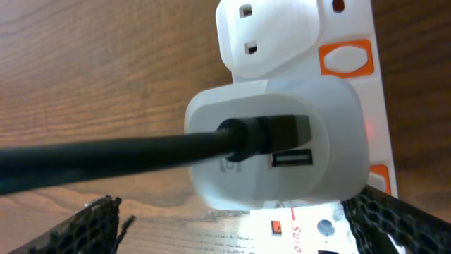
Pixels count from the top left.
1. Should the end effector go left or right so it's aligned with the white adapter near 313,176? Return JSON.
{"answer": "right"}
